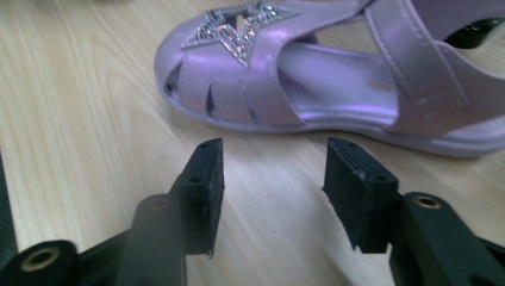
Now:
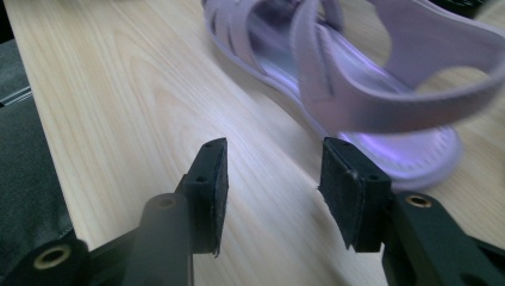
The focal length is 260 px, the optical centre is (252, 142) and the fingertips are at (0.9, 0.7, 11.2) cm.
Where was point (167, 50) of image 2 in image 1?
[148, 64]
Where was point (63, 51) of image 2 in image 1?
[33, 60]
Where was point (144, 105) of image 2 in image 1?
[118, 128]
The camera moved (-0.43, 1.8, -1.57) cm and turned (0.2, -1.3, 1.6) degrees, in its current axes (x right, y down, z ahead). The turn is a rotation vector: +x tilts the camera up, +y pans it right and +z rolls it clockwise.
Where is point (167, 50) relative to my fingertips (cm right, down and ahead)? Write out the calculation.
In image 1: (148, 64)
Lens distortion: small
Without the rotation = (148, 64) rotated by (-0.2, 1.3, -1.6) degrees = (153, 68)
Parallax in y = 68 - 50 = 18 px
Pixels from centre = 68 - 142 = -74 px
Depth = (focal length * move down - pixels from centre * move ahead) / parallax = (260 * 1.8 - (-74) * (-1.57)) / 18 = (468 - 116.18) / 18 = 351.82 / 18 = 19.5 cm
Right of the camera = (x - centre x) * depth / focal length = (167 - 252) * 19.5 / 260 = -6.4 cm
Down from the camera = (y - centre y) * depth / focal length = (50 - 142) * 19.5 / 260 = -6.9 cm
From the fingertips = (right, down, depth) - fingertips = (-6.4, -6.9, 19.5) - (0.9, 0.7, 11.2) = (-7.3, -7.6, 8.3) cm
If I closed now, would that point be between the fingertips? no
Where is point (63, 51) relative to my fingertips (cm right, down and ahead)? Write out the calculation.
In image 1: (33, 60)
Lens distortion: small
Without the rotation = (33, 60) rotated by (-0.2, 1.3, -1.6) degrees = (41, 68)
Parallax in x = 41 - 63 = -22 px
Pixels from centre = 41 - 252 = -211 px
Depth = (focal length * move right - pixels from centre * move ahead) / parallax = (260 * (-0.43) - (-211) * (-1.57)) / (-22) = (-111.8 - 331.27) / (-22) = -443.07 / (-22) = 20.1 cm
Right of the camera = (x - centre x) * depth / focal length = (63 - 252) * 20.1 / 260 = -14.6 cm
Down from the camera = (y - centre y) * depth / focal length = (51 - 142) * 20.1 / 260 = -7.0 cm
From the fingertips = (right, down, depth) - fingertips = (-14.6, -7.0, 20.1) - (0.9, 0.7, 11.2) = (-15.5, -7.7, 8.9) cm
If I closed now, would that point be between the fingertips? no
